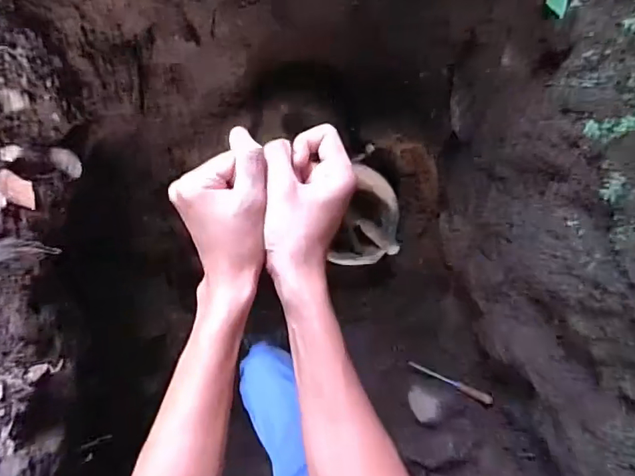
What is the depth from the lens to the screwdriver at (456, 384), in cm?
128.0
